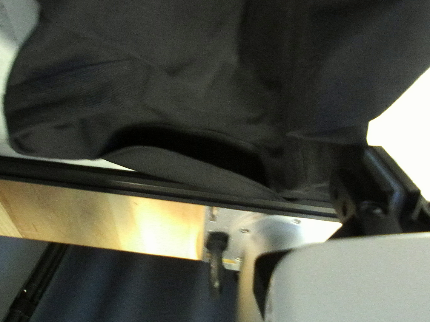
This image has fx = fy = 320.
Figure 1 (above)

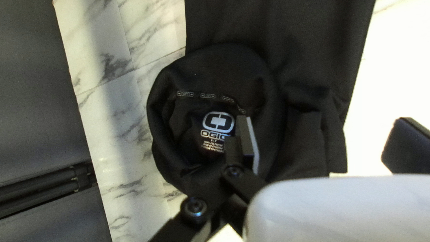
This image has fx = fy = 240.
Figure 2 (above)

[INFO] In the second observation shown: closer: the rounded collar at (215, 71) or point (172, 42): the rounded collar at (215, 71)
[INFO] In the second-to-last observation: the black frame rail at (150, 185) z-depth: 31 cm
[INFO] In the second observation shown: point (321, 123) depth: 24 cm
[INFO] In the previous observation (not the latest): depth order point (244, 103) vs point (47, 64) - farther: point (244, 103)
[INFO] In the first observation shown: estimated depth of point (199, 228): 37 cm
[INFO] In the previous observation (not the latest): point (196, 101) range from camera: 23 cm
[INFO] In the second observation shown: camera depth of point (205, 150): 29 cm
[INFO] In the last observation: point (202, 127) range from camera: 29 cm
